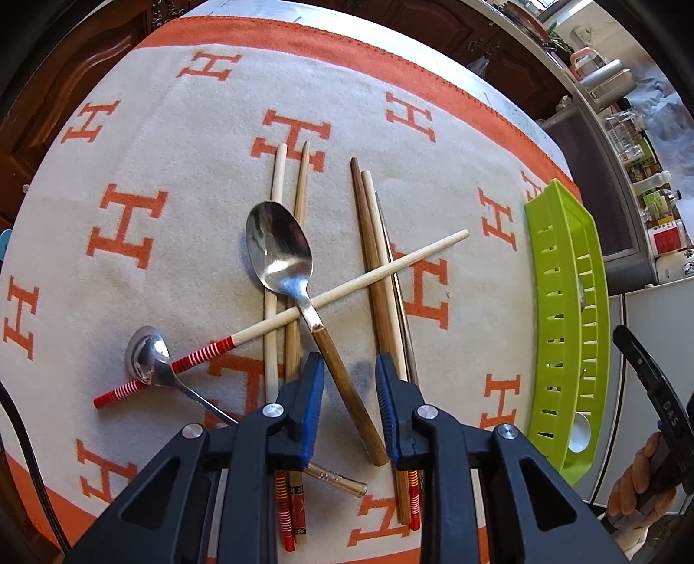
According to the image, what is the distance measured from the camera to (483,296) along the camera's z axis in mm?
172

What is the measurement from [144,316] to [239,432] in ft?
0.27

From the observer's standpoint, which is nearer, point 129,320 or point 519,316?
point 129,320

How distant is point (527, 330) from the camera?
18.6cm

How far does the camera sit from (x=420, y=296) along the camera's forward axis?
15.3 cm

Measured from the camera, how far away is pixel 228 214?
0.12 m

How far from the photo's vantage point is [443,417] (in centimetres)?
7.3

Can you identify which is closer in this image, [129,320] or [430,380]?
[129,320]

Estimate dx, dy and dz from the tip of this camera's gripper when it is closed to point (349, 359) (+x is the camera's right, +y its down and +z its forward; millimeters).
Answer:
(2, -2, 3)

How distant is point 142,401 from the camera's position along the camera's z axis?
95mm

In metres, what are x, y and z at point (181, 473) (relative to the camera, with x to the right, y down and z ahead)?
(-0.043, 0.047, 0.049)

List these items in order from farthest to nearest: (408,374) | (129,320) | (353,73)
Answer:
(353,73) → (408,374) → (129,320)

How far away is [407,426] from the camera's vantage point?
74 mm

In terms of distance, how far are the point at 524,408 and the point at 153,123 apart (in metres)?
0.35

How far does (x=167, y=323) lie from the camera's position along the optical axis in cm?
10.6

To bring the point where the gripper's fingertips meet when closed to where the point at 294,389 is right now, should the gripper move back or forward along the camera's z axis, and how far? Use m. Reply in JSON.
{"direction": "back", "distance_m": 0.038}

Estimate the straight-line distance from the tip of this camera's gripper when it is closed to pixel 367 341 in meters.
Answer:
0.02

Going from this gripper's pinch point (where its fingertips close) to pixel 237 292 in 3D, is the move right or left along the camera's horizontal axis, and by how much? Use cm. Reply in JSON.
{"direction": "left", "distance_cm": 5.1}

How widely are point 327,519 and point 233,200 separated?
0.19 meters

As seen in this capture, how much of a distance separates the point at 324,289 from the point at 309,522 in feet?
0.44

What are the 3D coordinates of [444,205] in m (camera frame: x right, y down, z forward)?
(0.071, -0.063, 0.173)

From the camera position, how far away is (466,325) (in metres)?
0.16

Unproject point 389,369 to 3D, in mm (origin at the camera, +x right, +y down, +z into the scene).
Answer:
(18, 30, 105)

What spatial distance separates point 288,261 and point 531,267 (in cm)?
21.4

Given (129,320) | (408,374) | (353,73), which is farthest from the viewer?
(353,73)

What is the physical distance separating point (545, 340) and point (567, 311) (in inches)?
1.32

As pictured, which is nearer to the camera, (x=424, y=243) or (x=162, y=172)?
(x=162, y=172)
